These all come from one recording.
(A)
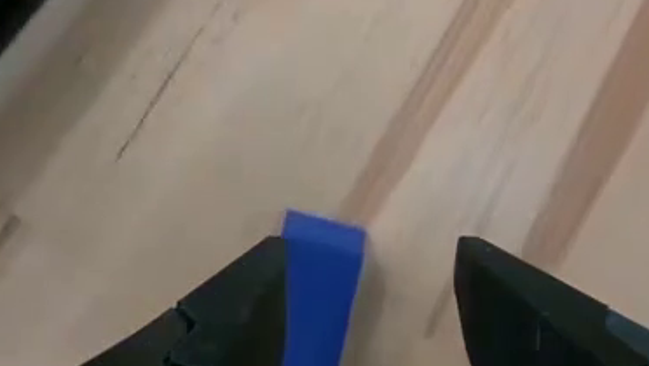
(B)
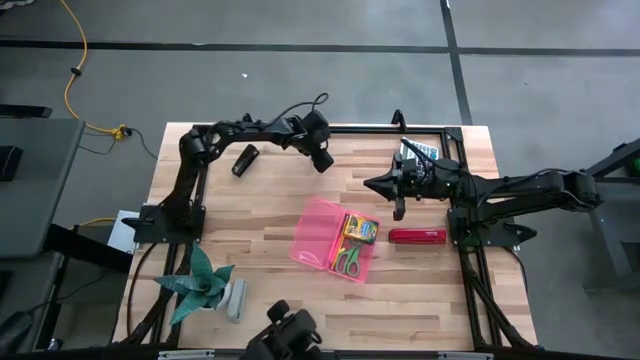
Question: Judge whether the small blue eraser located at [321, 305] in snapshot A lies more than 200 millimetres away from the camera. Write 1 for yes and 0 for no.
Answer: 0

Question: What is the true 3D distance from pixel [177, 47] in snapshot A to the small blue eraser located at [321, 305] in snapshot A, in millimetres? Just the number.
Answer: 68

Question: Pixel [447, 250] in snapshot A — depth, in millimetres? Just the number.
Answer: 131

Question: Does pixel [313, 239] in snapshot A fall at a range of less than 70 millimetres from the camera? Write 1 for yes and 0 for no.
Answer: 0

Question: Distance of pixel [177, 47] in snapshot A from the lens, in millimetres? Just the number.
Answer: 131

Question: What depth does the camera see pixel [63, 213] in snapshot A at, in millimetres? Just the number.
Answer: 126

